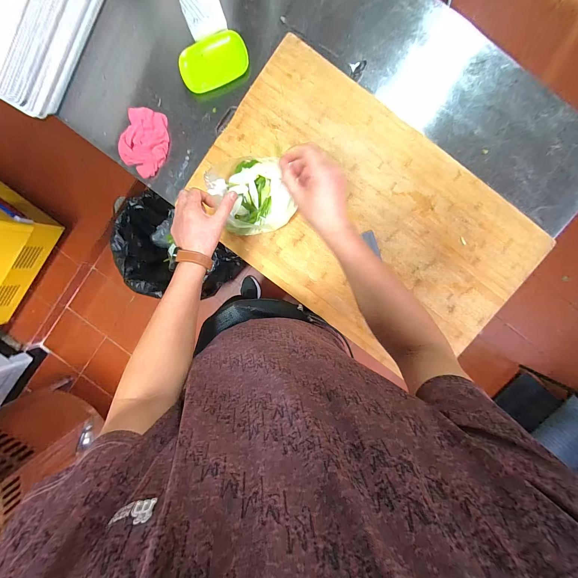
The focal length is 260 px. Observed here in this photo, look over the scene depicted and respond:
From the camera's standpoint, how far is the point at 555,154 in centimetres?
67.7

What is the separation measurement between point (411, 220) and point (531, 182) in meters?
0.324

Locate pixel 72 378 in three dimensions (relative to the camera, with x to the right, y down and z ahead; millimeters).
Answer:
(-1284, 534, 1555)

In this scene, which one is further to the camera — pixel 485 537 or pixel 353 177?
pixel 353 177

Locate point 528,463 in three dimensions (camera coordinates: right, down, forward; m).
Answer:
(0.194, 0.141, 0.213)

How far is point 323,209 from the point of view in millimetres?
395

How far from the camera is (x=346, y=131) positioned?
661mm

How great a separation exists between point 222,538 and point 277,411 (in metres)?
0.117

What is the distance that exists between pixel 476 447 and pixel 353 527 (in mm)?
128

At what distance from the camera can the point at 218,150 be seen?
67.8cm

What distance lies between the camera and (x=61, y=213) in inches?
58.95

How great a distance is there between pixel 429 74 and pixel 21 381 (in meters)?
2.391

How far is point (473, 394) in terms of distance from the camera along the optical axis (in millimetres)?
298

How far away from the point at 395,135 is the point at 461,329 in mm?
526

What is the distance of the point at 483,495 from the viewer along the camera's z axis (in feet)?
0.647

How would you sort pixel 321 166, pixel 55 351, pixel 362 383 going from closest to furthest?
pixel 362 383, pixel 321 166, pixel 55 351

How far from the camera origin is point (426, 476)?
0.212 m

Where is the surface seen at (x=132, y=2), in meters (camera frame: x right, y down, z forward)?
(-0.407, -0.748, 0.684)

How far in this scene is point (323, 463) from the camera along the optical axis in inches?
8.68

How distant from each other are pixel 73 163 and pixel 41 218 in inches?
13.92

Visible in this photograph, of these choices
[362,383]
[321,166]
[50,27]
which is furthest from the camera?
[50,27]

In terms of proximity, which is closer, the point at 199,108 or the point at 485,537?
the point at 485,537
